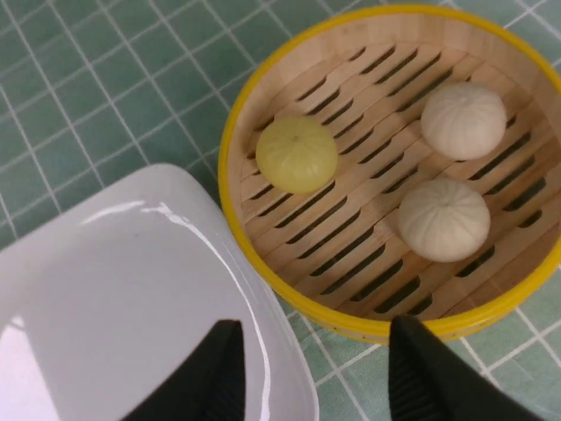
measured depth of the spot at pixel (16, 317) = 39.8 cm.
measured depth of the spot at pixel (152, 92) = 46.1 cm.
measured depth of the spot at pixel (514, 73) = 35.6 cm.
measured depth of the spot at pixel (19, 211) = 43.9 cm.
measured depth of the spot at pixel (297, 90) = 40.0 cm.
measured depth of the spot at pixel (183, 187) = 39.4 cm.
